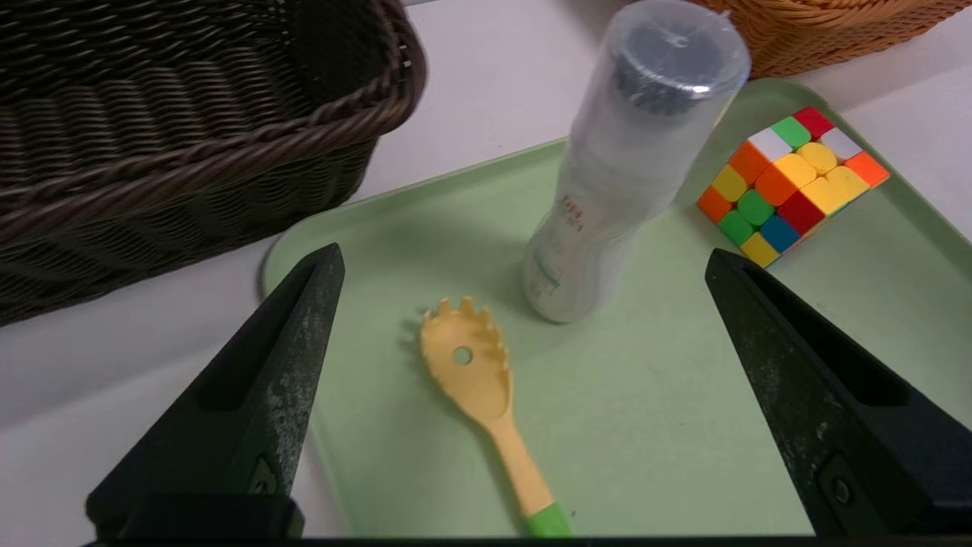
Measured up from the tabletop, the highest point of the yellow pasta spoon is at 0.6 inches.
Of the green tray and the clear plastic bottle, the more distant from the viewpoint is the green tray.
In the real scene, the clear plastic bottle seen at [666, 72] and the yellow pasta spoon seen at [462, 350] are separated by 5.9 inches, point to point.
